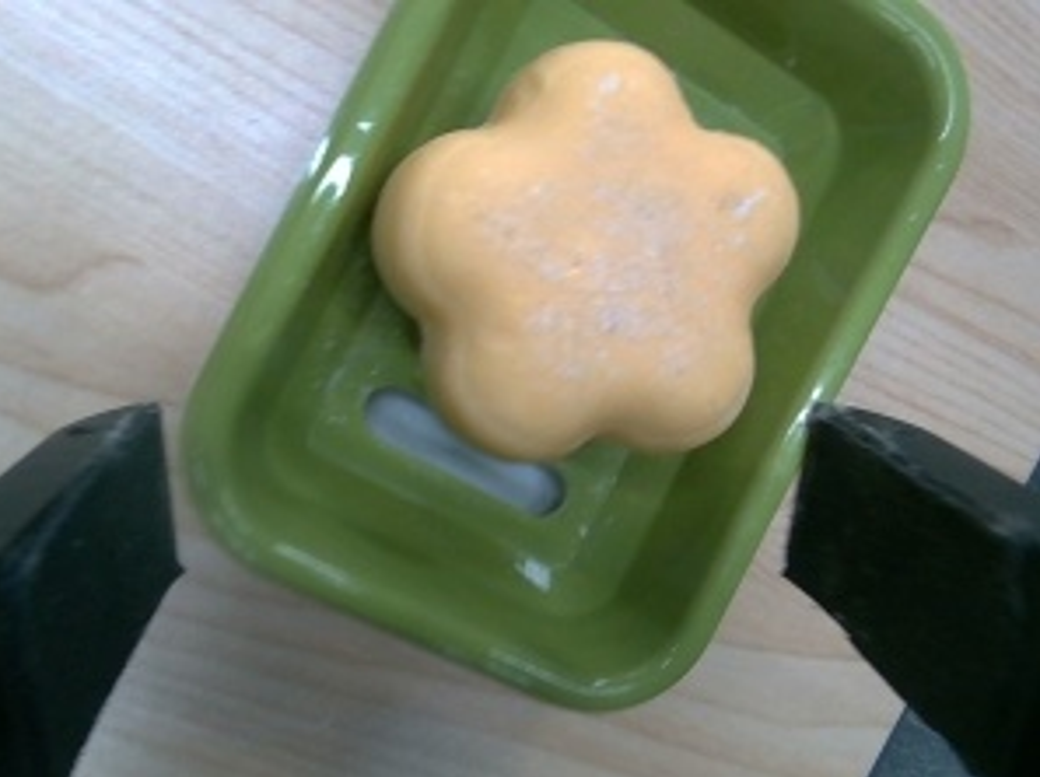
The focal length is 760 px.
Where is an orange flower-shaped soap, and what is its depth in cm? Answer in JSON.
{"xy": [586, 222], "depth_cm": 9.9}
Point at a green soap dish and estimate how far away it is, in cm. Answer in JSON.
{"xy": [572, 596], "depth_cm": 14.5}
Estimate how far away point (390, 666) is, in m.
0.157
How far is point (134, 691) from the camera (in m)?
0.149
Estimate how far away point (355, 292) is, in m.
0.133
